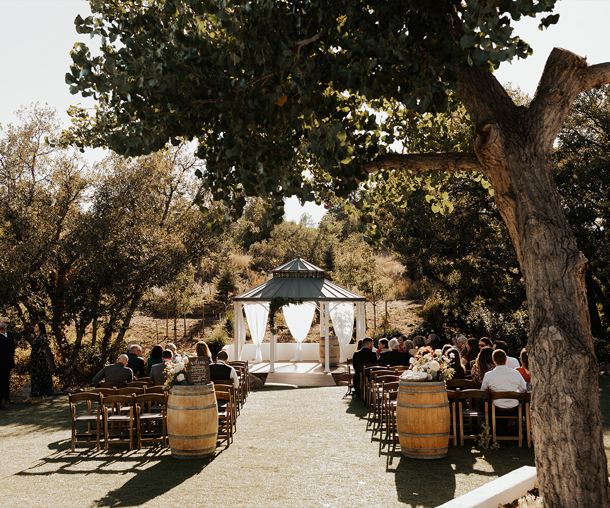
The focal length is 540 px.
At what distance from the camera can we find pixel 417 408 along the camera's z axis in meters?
6.75

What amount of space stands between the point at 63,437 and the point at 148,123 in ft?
21.2

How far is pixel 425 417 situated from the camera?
673 cm

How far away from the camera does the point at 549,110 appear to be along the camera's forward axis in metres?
4.17

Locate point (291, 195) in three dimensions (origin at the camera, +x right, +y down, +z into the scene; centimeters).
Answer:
(-10, -43, 402)

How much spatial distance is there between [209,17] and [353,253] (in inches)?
880

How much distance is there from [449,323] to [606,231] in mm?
6749

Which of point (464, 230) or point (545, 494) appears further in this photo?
point (464, 230)

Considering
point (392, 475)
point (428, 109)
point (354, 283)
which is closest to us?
point (428, 109)

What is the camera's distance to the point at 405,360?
11.3 meters

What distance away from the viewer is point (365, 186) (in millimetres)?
6047

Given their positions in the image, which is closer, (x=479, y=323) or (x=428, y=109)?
(x=428, y=109)

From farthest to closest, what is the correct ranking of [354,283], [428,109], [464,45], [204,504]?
[354,283] > [204,504] > [428,109] > [464,45]

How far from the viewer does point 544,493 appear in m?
3.87

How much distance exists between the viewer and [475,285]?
60.9 ft

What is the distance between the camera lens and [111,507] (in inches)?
203

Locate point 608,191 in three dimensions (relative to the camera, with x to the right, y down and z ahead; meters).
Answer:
(9.19, -1.90, 16.47)

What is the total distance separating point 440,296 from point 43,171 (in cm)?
1518

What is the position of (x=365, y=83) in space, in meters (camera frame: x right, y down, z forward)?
(0.43, -1.22, 3.88)

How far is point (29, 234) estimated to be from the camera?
14.1 m

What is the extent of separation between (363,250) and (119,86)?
2238cm

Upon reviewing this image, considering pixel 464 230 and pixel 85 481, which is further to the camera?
pixel 464 230

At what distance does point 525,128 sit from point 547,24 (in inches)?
30.7
